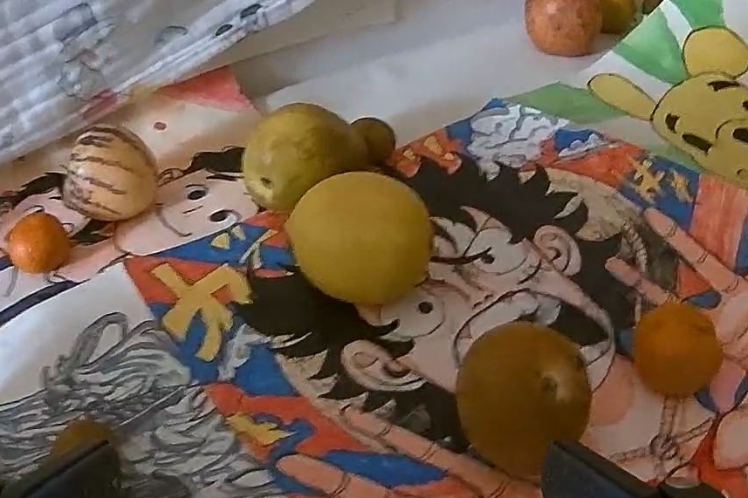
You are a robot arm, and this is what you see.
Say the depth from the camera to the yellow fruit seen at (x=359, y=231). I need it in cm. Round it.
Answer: About 26 cm
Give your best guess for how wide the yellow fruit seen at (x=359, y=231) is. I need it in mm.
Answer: About 59 mm
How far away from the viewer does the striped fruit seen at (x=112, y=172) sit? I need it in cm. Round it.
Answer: About 32 cm
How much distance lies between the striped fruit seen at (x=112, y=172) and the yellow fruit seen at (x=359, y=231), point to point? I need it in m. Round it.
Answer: About 0.14 m
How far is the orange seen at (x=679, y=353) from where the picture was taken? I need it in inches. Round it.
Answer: About 9 in
